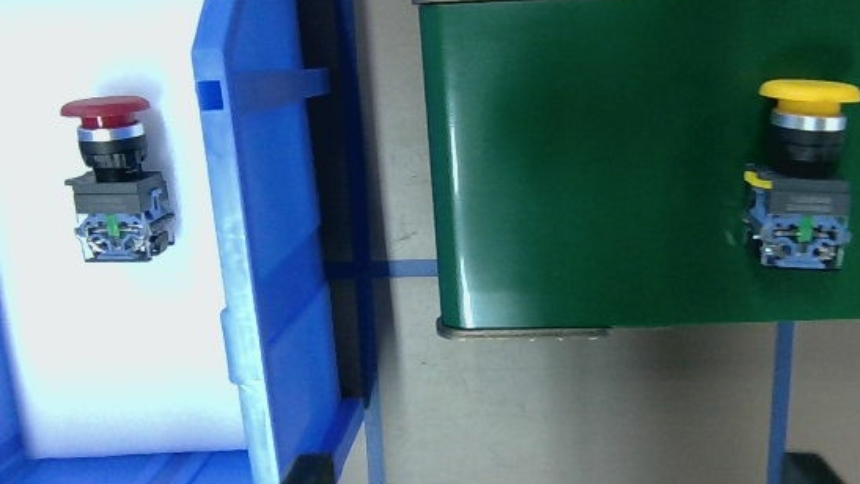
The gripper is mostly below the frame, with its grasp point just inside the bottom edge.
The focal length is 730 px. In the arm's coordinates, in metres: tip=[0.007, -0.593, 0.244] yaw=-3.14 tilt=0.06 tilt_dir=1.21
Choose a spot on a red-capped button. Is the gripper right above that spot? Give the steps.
Red-capped button: pixel (106, 112)
Going straight down, the gripper lands at: (544, 264)
Offset right in the image ≈ -0.201 m
Offset up in the image ≈ 0.075 m
Image right, in the arm's axes = (cos(yaw), sin(yaw)) = (cos(-3.14), sin(-3.14)) = (-1.000, -0.002)
Image up, in the arm's axes = (-sin(yaw), cos(yaw)) = (0.002, -1.000)
Move = offset right × image right + offset up × image up = -0.201 × (-1.000, -0.002) + 0.075 × (0.002, -1.000) = (0.201, -0.075) m
Goal = tip + move = (0.007, -0.593) + (0.201, -0.075) = (0.208, -0.668) m
Distance to move = √(0.201² + (-0.075)²) = 0.215 m
Lined up (within 0.02 m)? 0.215 ≥ 0.02, so no
